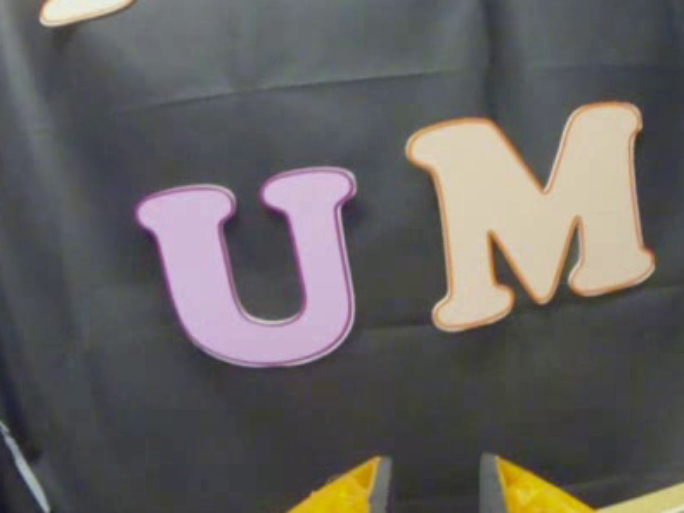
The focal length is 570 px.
Q: From where this photo was taken, how far away is pixel <251, 0>? Answer in a sentence.
A: The z-distance from the camera to pixel <251, 0> is 0.733 m.
Q: what's the real distance pixel <632, 229> to pixel <44, 56>
Answer in a sentence.
A: The distance from pixel <632, 229> to pixel <44, 56> is 0.952 m.
Q: At what distance from the camera does pixel <632, 229> appear? Answer in a sentence.
A: Relative to the camera, pixel <632, 229> sits at a depth of 0.757 m.
Q: pixel <251, 458> further than 1 m from cam
A: No
Q: Say how far pixel <671, 148> is from pixel <251, 458>. Answer in a sentence.
A: Pixel <671, 148> and pixel <251, 458> are 0.846 m apart.
Q: Along the viewing direction, how far away is pixel <468, 338>? Answer in a sentence.
A: The distance from the camera to pixel <468, 338> is 0.793 m.
Q: Report the depth value at pixel <671, 148>. Answer in a sentence.
A: The picture puts pixel <671, 148> at a depth of 0.746 m.
Q: Straight-line distance, pixel <251, 0> to pixel <468, 338>? Answer in a sentence.
A: As the crow flies, pixel <251, 0> to pixel <468, 338> is 0.641 m.
